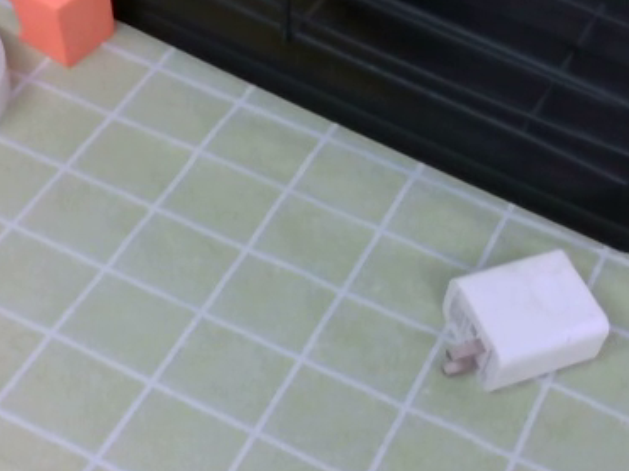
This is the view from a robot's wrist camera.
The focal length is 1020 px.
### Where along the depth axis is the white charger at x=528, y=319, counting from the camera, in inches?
Approximately 17.2 in

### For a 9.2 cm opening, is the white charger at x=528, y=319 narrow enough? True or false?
True

